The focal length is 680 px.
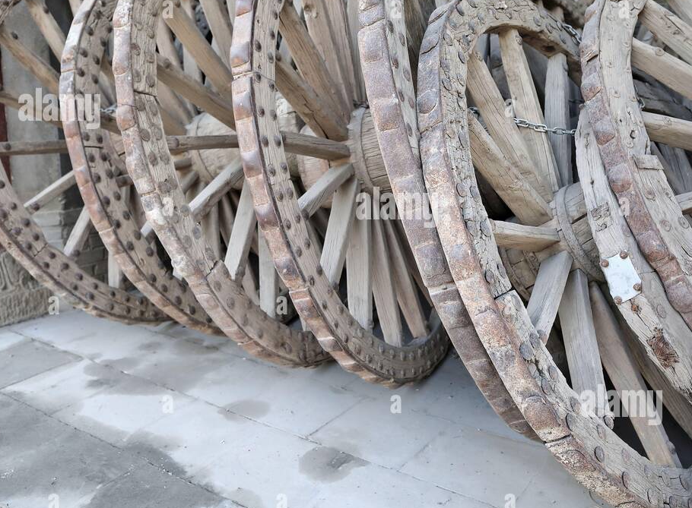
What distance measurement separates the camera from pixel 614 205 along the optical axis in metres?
2.08

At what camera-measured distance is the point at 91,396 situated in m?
3.43

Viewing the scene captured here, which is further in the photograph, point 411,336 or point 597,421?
point 411,336

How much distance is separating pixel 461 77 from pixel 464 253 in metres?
0.59

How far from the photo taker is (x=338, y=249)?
117 inches

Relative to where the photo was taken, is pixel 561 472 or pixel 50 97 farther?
pixel 50 97

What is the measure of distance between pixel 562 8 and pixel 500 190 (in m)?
2.12

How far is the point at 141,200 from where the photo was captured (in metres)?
2.68

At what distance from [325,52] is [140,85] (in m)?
0.80

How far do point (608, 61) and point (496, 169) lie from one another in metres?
0.53

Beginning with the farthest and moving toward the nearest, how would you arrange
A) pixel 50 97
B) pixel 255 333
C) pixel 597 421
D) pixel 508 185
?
pixel 50 97 → pixel 255 333 → pixel 508 185 → pixel 597 421

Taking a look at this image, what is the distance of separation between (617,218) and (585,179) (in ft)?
0.64

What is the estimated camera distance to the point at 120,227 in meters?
3.33

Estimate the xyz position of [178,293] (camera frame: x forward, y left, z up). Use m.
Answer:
(3.52, 0.85, -0.20)

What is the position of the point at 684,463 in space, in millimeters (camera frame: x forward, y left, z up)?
(2603, -1341, -833)

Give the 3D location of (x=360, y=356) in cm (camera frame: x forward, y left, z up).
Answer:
(274, -6, -41)

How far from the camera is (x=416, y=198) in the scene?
1.88 meters

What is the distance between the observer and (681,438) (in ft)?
9.03

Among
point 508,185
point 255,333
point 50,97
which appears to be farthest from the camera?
point 50,97

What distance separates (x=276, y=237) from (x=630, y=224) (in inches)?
47.2

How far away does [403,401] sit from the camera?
319 centimetres

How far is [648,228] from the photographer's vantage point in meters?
2.04

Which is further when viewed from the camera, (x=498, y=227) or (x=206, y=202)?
(x=206, y=202)
